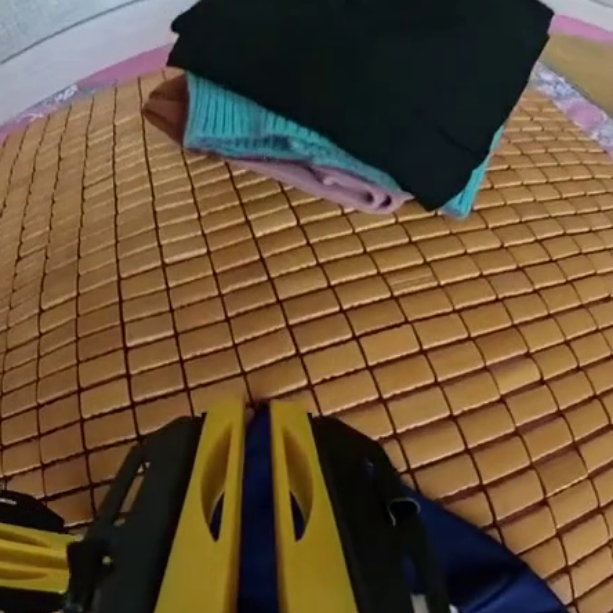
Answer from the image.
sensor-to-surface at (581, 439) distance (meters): 0.208
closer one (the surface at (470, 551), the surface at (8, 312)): surface at (470, 551)
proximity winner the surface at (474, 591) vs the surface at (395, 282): surface at (474, 591)
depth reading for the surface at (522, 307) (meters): 0.262
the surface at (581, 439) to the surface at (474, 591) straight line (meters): 0.122
